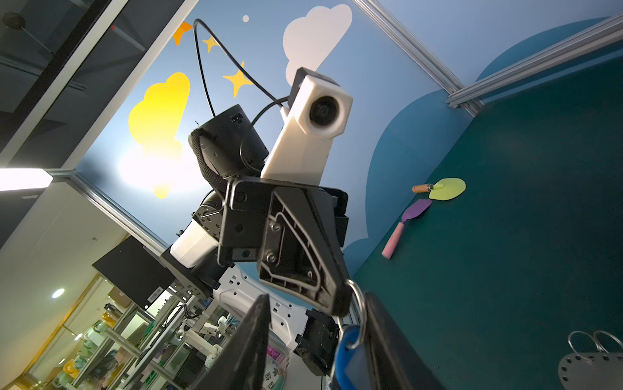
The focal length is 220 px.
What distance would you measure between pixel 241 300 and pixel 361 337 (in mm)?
403

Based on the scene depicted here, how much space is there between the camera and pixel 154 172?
73.4cm

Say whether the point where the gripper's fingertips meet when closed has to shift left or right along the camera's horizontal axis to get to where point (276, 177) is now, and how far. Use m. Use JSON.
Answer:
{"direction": "left", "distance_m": 0.028}

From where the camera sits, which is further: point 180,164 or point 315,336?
point 180,164

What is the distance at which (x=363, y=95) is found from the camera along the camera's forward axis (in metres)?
0.748

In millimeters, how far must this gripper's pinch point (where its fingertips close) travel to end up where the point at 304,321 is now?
393

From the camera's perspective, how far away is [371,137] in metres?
0.756

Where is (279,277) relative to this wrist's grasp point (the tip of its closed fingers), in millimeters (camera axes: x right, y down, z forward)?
(-22, 11, 51)

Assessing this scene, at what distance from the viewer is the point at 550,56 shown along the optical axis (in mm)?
448

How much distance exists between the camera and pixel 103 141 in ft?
2.363

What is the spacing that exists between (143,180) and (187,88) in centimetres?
32.2

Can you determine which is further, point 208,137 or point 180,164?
point 180,164

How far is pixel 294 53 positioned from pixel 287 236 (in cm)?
72.4

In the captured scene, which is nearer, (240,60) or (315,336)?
(315,336)

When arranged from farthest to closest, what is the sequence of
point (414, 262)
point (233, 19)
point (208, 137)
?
point (233, 19), point (414, 262), point (208, 137)

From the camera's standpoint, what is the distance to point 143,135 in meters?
0.726

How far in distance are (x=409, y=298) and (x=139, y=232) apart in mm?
820

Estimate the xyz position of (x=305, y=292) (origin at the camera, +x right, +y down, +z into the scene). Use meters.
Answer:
(-0.005, 0.065, 0.131)

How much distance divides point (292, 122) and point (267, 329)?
11.8 cm

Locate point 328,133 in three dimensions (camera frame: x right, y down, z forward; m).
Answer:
(0.011, -0.031, 0.161)

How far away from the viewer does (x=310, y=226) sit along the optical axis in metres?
0.135

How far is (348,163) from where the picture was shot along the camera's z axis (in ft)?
2.483

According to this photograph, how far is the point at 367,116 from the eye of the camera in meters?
0.752

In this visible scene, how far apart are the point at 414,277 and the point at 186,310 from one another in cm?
82.1

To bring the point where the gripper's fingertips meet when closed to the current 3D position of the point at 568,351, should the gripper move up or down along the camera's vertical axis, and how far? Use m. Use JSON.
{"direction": "down", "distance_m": 0.126}

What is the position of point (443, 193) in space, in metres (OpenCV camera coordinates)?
(0.348, 0.040, 0.585)

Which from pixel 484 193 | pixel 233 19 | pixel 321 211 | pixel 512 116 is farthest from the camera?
pixel 233 19
